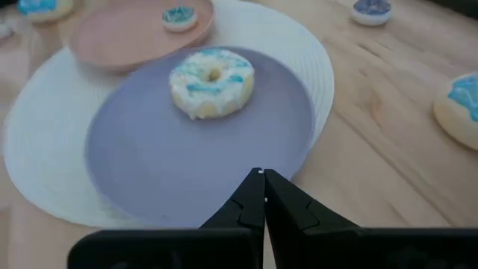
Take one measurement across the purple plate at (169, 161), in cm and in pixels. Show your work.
Physical size ≈ 19.2 cm
Endpoints: (96, 186), (298, 79)
Size in the image = √((298 - 96)² + (186 - 79)²) = 229 px
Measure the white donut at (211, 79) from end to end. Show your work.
Physical size ≈ 7.7 cm
Endpoints: (170, 83), (253, 83)
Size in the image = 253 - 170 = 83 px
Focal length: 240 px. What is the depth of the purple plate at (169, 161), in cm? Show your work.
Distance = focal length · physical size / size in the image = 240 · 19.2 / 229 = 20.1 cm
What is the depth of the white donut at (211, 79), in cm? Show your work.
Distance = focal length · physical size / size in the image = 240 · 7.7 / 83 = 22.3 cm
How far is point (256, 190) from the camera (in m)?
0.082
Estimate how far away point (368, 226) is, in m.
0.168
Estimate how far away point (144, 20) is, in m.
0.358
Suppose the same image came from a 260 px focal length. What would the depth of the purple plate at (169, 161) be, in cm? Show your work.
Distance = focal length · physical size / size in the image = 260 · 19.2 / 229 = 21.8 cm
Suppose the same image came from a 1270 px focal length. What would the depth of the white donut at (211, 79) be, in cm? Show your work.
Distance = focal length · physical size / size in the image = 1270 · 7.7 / 83 = 117.8 cm
